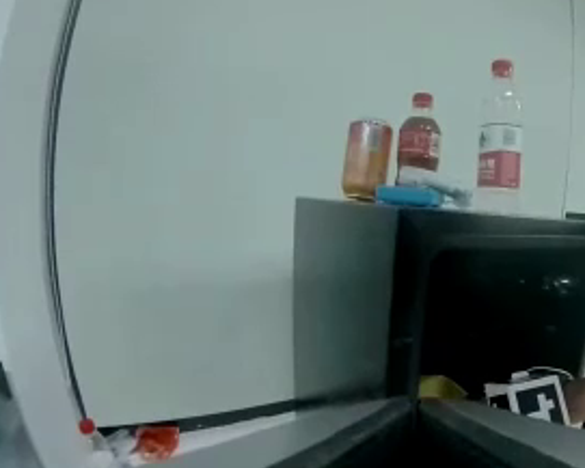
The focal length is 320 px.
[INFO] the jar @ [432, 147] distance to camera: 16 inches
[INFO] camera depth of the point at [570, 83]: 40 inches
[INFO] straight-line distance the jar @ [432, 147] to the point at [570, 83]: 53 inches
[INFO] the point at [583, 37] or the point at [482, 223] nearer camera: The point at [482, 223]
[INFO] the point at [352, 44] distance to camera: 30 inches
